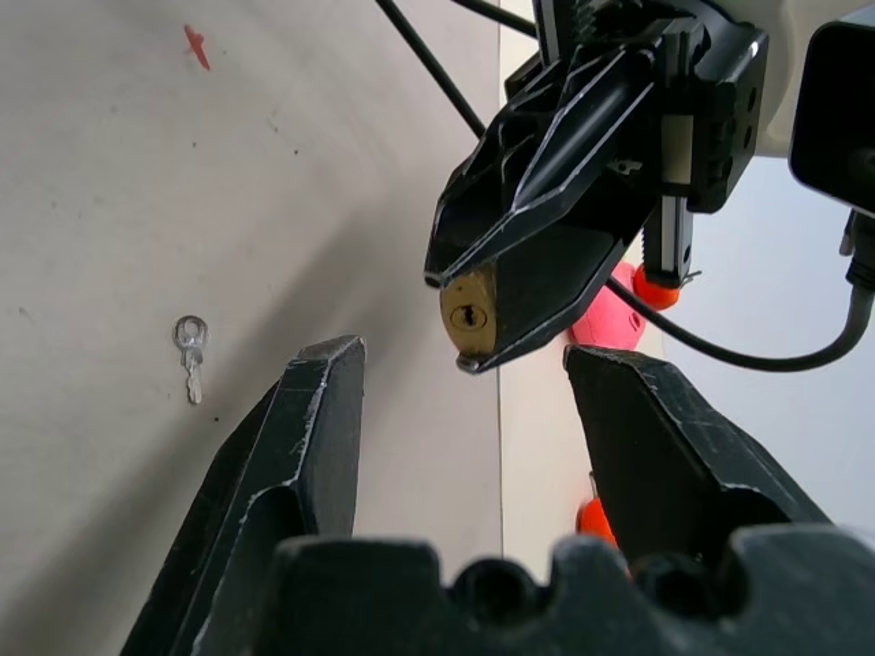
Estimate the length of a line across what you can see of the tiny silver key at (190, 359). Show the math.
True size ≈ 2.4 cm
Edge pixels: (190, 316), (190, 403)
Size in the image = 403 - 316 = 87 px
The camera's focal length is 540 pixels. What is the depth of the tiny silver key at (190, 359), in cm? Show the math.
Depth = focal length * true size / size in the image = 540 * 2.4 / 87 = 14.9 cm
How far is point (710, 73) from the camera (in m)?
0.11
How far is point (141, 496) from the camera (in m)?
0.13
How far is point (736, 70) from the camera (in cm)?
11.4
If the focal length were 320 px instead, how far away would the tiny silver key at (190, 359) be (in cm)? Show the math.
Depth = focal length * true size / size in the image = 320 * 2.4 / 87 = 8.8 cm
